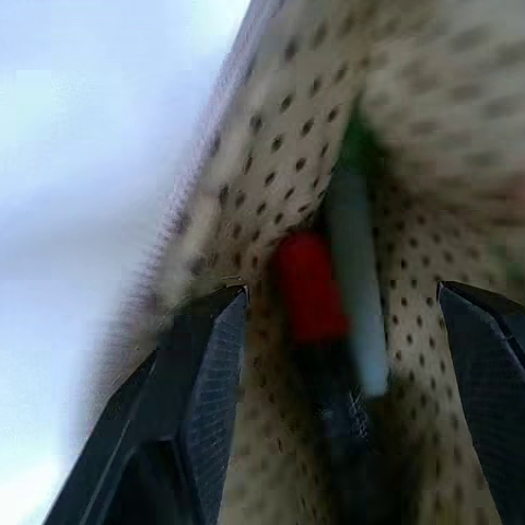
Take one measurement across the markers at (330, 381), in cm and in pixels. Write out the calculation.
Real size ≈ 1.8 cm
Edges: (306, 388), (355, 375)
Apparent size = √((355 - 306)² + (388 - 375)²) = 51 px
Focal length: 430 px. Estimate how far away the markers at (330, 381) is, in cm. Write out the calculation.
Distance from the camera = focal length · real size / apparent size = 430 · 1.8 / 51 = 15.2 cm
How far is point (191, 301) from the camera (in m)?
0.082
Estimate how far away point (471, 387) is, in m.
0.085
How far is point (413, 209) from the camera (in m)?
0.151
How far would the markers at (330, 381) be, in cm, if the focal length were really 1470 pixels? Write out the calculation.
Distance from the camera = focal length · real size / apparent size = 1470 · 1.8 / 51 = 51.9 cm
